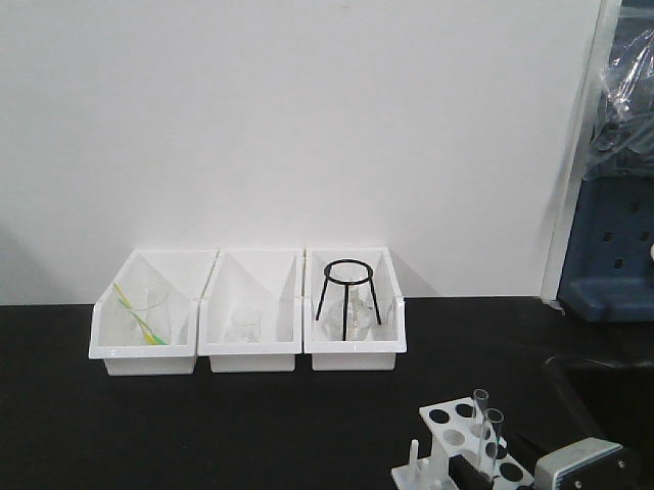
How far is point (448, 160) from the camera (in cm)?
87.6
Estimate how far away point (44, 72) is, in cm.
79.7
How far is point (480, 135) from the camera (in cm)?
86.5
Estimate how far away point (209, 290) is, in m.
0.805
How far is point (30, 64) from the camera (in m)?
0.791
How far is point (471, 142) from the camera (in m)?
0.866
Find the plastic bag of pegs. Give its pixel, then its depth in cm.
(622, 144), 77.8 cm
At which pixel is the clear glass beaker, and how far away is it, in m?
(245, 320), 0.903 m
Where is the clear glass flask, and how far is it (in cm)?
(361, 319), 86.3 cm
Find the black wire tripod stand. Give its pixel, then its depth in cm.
(346, 273), 94.5 cm
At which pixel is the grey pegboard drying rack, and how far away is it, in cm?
(607, 276), 94.6 cm
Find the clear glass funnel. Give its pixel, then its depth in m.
(154, 321), 0.914 m
